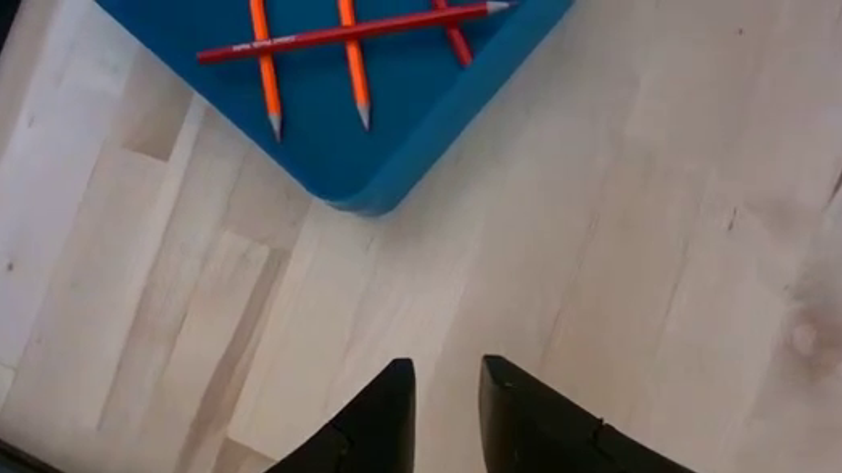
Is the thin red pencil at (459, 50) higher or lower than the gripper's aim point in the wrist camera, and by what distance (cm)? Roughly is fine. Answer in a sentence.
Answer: The up/down offset of the thin red pencil at (459, 50) from the tool axis, in the gripper's frame, is 8cm up.
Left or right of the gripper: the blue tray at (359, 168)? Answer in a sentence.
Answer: In the photo, the blue tray is found to the left of the gripper.
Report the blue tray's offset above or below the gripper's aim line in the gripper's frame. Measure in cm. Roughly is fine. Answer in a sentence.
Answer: Aligning the fingers with the blue tray, as seen in the wrist camera, takes a vertical move of 2cm up.
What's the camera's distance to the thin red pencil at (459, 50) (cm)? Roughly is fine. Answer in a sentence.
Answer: The thin red pencil at (459, 50) lies at roughly 27cm from the camera.
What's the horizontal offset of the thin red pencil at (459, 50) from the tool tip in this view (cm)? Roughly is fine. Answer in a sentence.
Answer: The left-right offset of the thin red pencil at (459, 50) with respect to the end effector is 3cm right.
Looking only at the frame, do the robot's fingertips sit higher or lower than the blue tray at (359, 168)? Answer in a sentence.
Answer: The robot's fingertips are lower in the frame.
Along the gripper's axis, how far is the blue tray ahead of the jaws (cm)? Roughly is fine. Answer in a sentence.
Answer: Along the tool axis, the blue tray sits beyond the tool tip by 19cm.
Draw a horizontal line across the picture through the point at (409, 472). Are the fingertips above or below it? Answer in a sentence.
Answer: The fingertips appear above the point at (409, 472) in the picture.
